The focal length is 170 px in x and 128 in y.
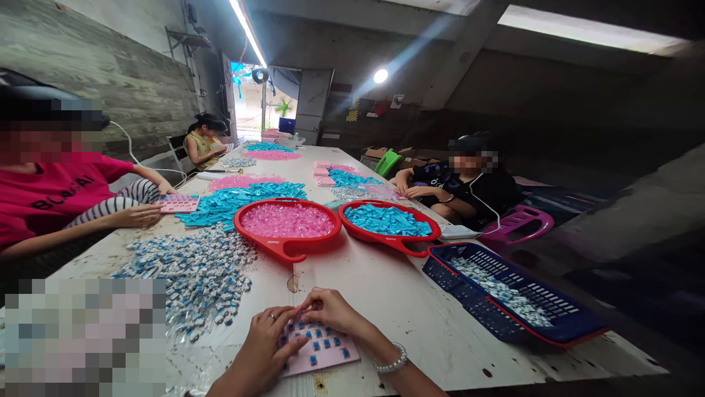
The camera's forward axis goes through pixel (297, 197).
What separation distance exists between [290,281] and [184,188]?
780mm

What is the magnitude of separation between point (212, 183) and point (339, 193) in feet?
2.25

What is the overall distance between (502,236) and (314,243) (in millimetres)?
2312

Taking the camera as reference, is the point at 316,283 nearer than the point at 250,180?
Yes

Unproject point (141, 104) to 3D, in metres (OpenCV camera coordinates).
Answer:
(-1.202, -0.954, 1.319)

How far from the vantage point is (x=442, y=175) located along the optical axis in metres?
1.07

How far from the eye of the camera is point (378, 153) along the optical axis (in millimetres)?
3181

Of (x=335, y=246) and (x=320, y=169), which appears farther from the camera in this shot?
(x=320, y=169)

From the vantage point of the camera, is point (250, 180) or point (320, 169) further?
point (320, 169)

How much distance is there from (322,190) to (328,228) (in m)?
0.44

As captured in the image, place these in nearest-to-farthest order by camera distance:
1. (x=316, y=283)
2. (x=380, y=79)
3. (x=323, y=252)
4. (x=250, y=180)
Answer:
1. (x=316, y=283)
2. (x=323, y=252)
3. (x=250, y=180)
4. (x=380, y=79)

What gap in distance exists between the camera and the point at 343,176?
114.9cm

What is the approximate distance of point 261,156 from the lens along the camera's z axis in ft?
5.09

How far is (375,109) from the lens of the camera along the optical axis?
3.40m

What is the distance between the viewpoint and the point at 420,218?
2.106 feet

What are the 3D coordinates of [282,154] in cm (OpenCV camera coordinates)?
(-13.3, -53.6, 161.6)

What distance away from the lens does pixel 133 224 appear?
0.55 m

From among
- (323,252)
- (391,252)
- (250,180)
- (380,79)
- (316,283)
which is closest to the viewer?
(316,283)

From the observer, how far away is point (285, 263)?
481mm

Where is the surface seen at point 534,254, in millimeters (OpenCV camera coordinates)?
(2530, 804, 1823)

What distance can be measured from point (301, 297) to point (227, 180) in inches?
31.75

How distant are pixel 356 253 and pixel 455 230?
1.506ft

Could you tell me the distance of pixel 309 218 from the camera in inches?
23.79
